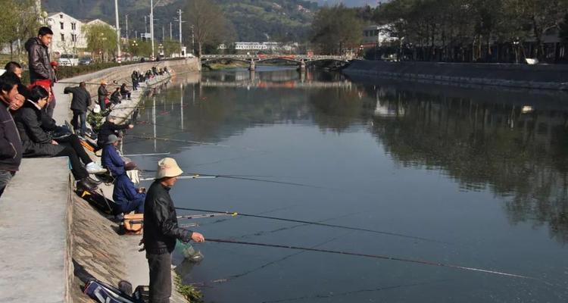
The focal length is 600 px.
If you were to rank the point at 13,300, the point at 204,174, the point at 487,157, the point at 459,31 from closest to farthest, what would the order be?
1. the point at 13,300
2. the point at 204,174
3. the point at 487,157
4. the point at 459,31

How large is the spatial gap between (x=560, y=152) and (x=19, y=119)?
17591mm

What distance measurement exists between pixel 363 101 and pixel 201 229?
105 ft

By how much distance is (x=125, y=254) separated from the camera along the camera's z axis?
27.9ft

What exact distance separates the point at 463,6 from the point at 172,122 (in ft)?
162

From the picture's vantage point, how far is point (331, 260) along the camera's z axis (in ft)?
32.0

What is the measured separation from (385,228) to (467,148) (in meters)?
10.6

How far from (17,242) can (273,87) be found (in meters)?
53.6

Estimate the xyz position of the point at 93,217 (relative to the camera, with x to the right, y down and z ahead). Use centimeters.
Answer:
(-289, 99, 912)

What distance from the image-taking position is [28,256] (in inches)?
187

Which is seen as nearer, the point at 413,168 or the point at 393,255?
the point at 393,255

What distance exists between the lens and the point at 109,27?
74.4 metres

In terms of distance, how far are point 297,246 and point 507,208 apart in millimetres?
5353

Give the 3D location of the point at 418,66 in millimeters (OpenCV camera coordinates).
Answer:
(17089, -10831, 76375)

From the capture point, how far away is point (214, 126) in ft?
85.5

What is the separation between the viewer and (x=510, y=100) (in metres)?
41.4

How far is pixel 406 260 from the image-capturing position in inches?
376

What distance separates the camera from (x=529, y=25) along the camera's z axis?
59344 mm

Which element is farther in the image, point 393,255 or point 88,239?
point 393,255

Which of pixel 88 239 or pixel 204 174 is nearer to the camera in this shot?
pixel 88 239

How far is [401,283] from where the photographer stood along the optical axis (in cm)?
877

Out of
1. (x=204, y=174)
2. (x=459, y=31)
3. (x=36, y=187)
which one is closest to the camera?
(x=36, y=187)

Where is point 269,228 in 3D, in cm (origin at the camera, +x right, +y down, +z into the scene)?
(-28, 144, 1128)
